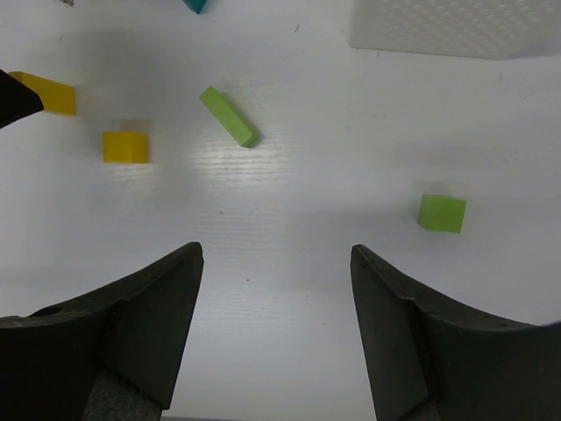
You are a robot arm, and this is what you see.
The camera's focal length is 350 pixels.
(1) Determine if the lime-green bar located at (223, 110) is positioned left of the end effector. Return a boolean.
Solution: True
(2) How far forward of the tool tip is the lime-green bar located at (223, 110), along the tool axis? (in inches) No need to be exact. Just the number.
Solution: 6
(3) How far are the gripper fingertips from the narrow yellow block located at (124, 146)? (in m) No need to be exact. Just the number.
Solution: 0.19
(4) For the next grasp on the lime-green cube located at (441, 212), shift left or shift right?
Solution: right
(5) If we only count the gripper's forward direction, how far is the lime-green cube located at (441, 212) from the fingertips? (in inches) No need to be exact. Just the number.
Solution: 3
